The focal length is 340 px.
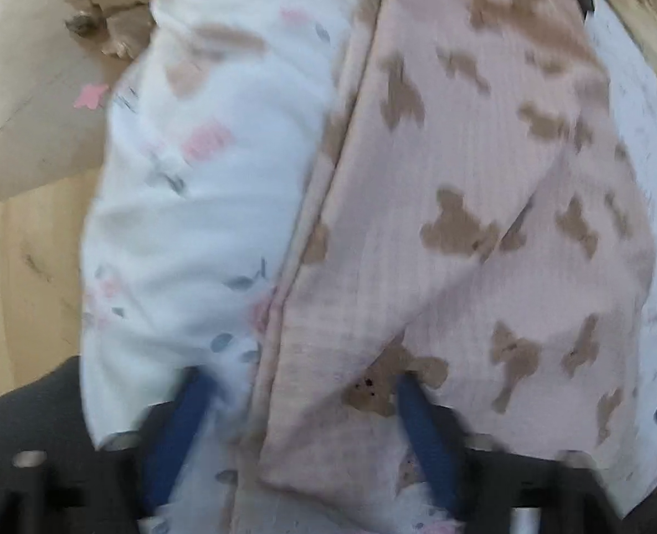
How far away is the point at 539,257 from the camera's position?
0.564ft

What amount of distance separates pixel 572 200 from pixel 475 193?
0.100m

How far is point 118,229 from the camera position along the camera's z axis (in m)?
0.111

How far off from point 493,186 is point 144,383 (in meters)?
0.181

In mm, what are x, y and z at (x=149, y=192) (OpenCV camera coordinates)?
(-64, -28, 109)

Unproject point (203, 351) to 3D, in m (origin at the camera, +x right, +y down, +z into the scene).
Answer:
(-0.044, 0.029, 0.111)

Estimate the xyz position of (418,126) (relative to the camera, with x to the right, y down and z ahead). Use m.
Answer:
(0.044, -0.068, 0.150)

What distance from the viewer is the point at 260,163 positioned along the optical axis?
0.121m

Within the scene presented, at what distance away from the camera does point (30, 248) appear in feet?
1.351

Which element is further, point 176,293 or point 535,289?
point 535,289

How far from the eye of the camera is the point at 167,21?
0.419 feet

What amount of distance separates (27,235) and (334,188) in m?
0.590

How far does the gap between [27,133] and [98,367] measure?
2.329 ft

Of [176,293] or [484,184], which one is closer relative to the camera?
[176,293]

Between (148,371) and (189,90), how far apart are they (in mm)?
111

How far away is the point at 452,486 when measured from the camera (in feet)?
0.215

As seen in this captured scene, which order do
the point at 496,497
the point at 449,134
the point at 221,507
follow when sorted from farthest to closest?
1. the point at 449,134
2. the point at 221,507
3. the point at 496,497

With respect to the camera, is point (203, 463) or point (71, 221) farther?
point (71, 221)

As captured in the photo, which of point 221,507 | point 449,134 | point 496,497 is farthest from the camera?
point 449,134

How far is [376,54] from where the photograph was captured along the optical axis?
144mm

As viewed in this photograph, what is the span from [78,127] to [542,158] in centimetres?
70.6

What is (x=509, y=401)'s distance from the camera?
6.19 inches

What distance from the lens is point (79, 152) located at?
1.569ft
